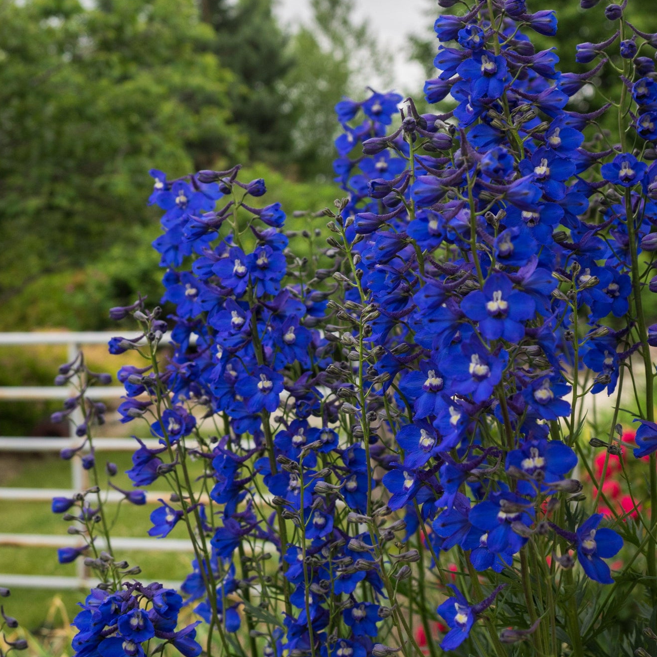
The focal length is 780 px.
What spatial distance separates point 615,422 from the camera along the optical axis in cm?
152

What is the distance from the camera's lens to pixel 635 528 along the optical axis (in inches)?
65.0

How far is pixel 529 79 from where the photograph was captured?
4.95 ft

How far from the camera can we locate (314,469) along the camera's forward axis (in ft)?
5.38

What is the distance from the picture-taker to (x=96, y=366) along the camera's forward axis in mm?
9131

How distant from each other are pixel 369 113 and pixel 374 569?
4.15 ft

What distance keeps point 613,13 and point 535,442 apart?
887mm

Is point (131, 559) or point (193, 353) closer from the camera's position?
point (193, 353)

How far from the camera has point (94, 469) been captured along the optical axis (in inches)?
78.8

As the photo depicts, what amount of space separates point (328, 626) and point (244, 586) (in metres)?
0.30

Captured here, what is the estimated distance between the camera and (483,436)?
4.72ft

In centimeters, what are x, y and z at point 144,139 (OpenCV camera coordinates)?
(-195, -201, 829)

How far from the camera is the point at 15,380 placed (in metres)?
9.97

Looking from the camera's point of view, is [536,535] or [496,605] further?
[496,605]

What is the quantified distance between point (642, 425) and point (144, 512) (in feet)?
22.6

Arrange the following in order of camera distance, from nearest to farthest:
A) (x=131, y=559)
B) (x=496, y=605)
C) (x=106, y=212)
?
(x=496, y=605)
(x=131, y=559)
(x=106, y=212)

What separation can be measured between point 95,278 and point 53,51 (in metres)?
3.14

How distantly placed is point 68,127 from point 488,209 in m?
7.36

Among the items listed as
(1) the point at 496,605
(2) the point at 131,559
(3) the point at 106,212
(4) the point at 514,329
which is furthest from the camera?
(3) the point at 106,212

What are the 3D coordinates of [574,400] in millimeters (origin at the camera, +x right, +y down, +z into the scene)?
(439, 128, 1384)

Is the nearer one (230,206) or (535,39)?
(230,206)

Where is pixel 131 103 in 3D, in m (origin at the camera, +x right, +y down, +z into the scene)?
(-2.06, -2.36, 8.16)

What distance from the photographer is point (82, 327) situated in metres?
11.7
